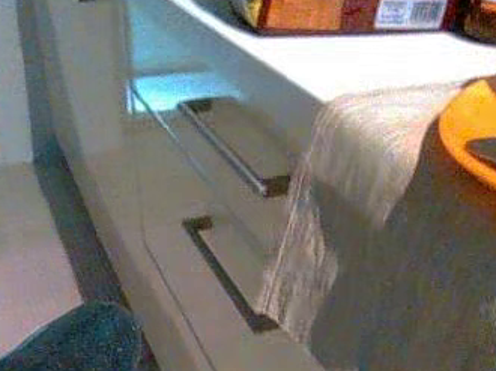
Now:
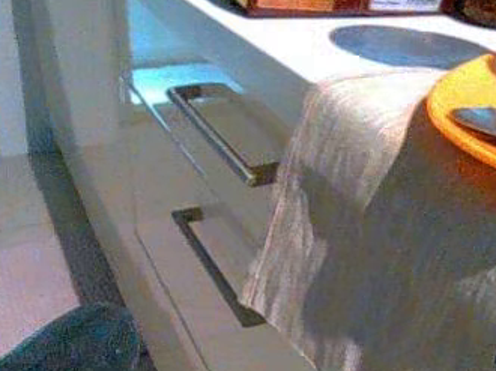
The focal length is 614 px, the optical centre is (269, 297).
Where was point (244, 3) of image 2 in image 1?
[254, 23]
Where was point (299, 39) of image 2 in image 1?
[308, 58]
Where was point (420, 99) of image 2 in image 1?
[429, 121]
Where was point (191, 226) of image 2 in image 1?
[201, 234]
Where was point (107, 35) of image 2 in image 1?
[115, 48]
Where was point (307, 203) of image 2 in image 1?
[319, 215]
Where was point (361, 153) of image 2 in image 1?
[372, 170]
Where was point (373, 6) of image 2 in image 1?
[377, 25]
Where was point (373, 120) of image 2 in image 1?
[383, 138]
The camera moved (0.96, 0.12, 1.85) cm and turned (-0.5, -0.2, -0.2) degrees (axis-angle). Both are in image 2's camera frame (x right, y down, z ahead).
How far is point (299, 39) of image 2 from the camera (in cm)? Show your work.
In image 1: (308, 58)
Lens distortion: small
With the camera's turn undone = (308, 58) rotated by (0.5, 0.2, 0.2) degrees = (311, 52)
Parallax in y = 52 − 39 = 13 px
Pixels from centre = 52 − 297 = -245 px
Depth = (focal length × move down − pixels from centre × move ahead) / parallax = (614 × 0.12 − (-245) × 1.85) / 13 = (73.68 − (-453.25)) / 13 = 526.93 / 13 = 40.5 cm
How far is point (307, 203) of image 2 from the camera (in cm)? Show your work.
In image 1: (319, 215)
Lens distortion: small
With the camera's turn undone = (319, 215) rotated by (0.5, 0.2, 0.2) degrees = (322, 210)
Parallax in x = 322 − 307 = 15 px
Pixels from centre = 322 − 269 = 53 px
Depth = (focal length × move right − pixels from centre × move ahead) / parallax = (614 × 0.96 − 53 × 1.85) / 15 = (589.44 − 98.05) / 15 = 491.39 / 15 = 32.8 cm
